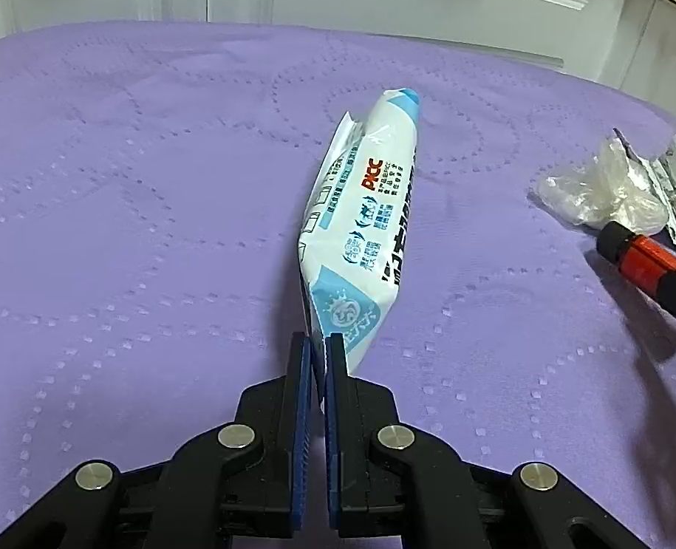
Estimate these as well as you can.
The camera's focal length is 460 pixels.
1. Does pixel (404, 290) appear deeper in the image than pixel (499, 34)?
no
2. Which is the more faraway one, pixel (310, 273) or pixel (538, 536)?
pixel (310, 273)
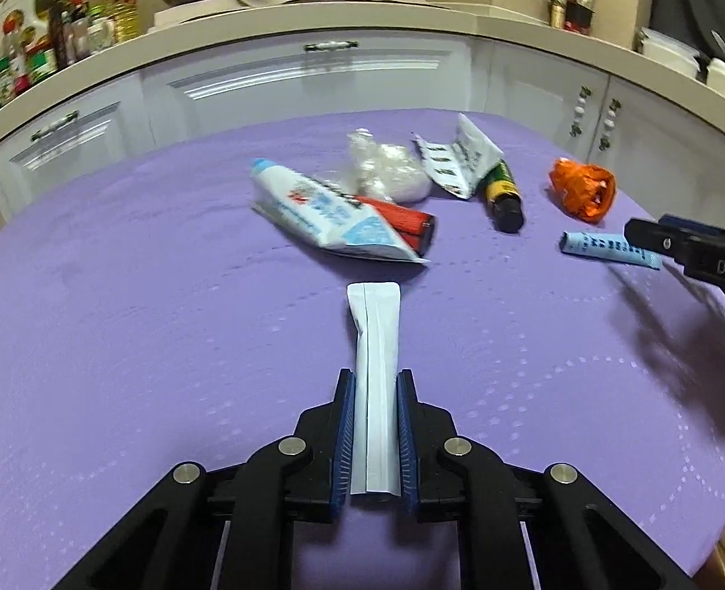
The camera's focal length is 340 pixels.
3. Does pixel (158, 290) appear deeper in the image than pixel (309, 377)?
yes
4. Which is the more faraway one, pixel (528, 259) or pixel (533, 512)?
pixel (528, 259)
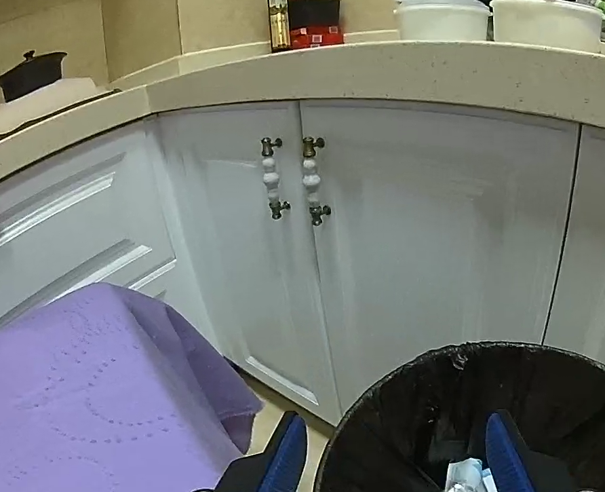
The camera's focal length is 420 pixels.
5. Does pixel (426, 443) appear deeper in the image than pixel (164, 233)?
no
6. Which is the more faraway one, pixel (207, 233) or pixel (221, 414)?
pixel (207, 233)
